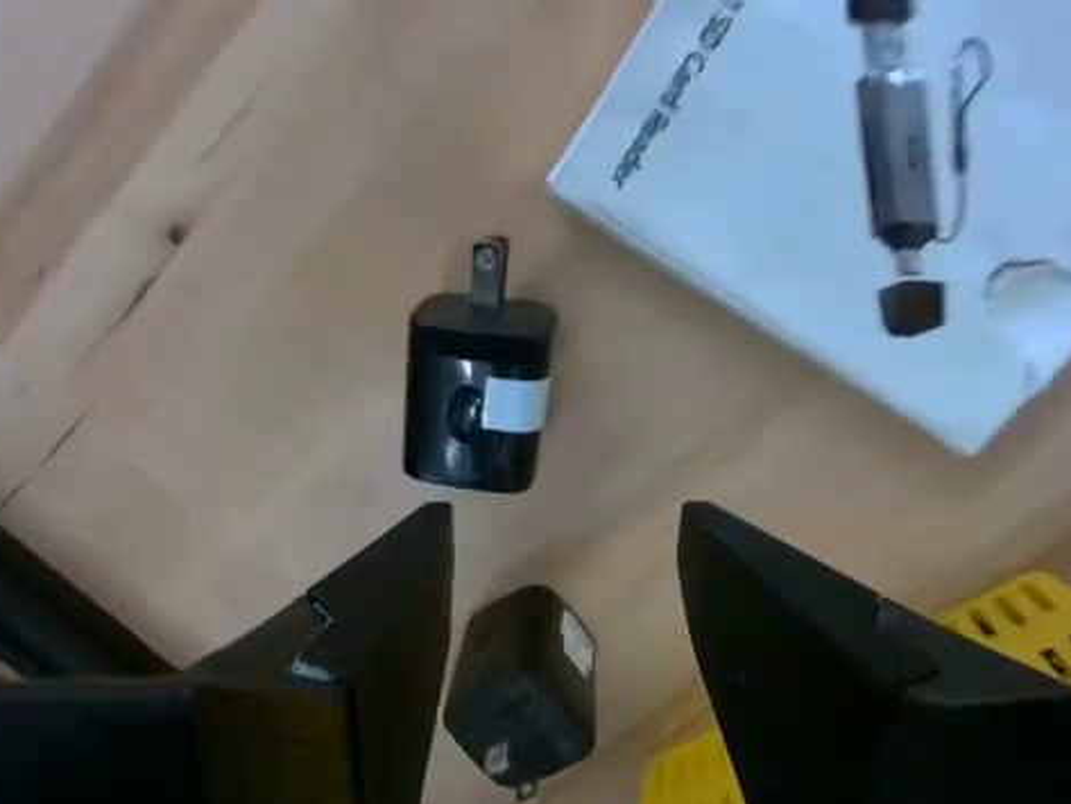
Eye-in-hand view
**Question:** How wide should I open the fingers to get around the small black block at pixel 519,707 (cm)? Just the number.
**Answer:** 4.8

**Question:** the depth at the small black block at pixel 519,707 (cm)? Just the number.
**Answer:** 18.2

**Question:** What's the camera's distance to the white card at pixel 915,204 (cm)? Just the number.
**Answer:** 15.2

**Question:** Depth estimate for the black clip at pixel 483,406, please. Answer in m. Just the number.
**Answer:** 0.160

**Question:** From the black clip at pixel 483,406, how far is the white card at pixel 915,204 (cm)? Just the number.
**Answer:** 10.0

